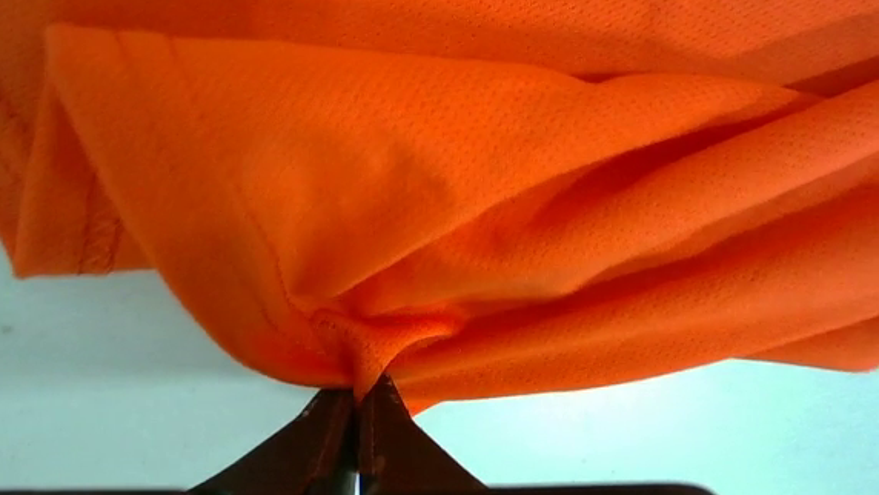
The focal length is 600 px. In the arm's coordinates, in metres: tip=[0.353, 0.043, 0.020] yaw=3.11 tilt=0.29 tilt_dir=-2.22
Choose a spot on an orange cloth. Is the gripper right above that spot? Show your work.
Orange cloth: pixel (498, 168)
Spot straight below the gripper: (355, 366)
Error right in the picture: about 0.030 m
Error up in the picture: about 0.054 m
Picture right, in the arm's axes = (cos(yaw), sin(yaw)) = (cos(3.11), sin(3.11)) = (-1.000, 0.032)
Picture up, in the arm's axes = (-sin(yaw), cos(yaw)) = (-0.032, -1.000)
Move = error right * picture right + error up * picture up = 0.030 * (-1.000, 0.032) + 0.054 * (-0.032, -1.000) = (-0.032, -0.053) m
New position = tip + move = (0.353, 0.043) + (-0.032, -0.053) = (0.321, -0.010) m
Length of the move = sqrt((-0.032)^2 + (-0.053)^2) = 0.062 m
Lined up (within 0.02 m)? 0.062 >= 0.02, so no
